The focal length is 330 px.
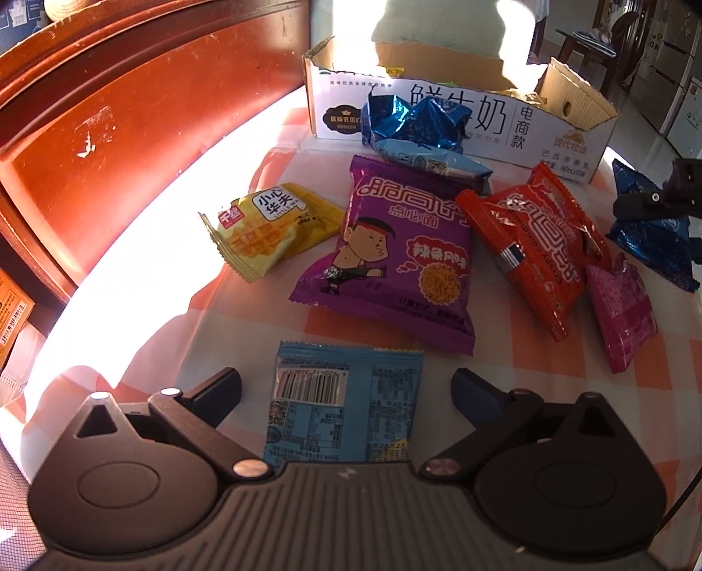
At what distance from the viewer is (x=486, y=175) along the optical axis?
0.180 metres

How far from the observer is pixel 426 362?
0.156 m

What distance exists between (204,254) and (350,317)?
0.105 metres

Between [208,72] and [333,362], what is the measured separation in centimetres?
27.7

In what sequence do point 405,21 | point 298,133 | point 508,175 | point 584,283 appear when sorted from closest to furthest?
point 584,283 → point 508,175 → point 298,133 → point 405,21

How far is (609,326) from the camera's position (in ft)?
0.494

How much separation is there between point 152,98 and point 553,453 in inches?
11.77

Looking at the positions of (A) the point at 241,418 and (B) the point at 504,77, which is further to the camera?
(B) the point at 504,77

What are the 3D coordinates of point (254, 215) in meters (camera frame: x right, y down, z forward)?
(-0.057, -0.050, 0.194)

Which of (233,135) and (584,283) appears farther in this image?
(233,135)

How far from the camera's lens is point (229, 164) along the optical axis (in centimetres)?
25.7

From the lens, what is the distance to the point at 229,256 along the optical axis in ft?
0.569

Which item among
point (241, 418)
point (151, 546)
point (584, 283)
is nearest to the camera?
point (151, 546)

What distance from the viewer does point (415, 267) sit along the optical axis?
157mm

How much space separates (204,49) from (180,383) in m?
0.271

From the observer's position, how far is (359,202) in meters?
0.176

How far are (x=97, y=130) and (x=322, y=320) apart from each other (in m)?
0.201

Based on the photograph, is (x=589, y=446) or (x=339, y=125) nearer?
(x=589, y=446)

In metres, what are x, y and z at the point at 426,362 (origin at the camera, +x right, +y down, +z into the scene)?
(0.040, 0.033, 0.156)

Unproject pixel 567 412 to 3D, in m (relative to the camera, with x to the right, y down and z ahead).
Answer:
(0.063, 0.033, 0.073)

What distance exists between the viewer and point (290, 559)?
0.121 ft

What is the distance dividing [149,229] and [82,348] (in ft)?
0.333

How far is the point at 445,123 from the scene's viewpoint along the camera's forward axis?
0.189m
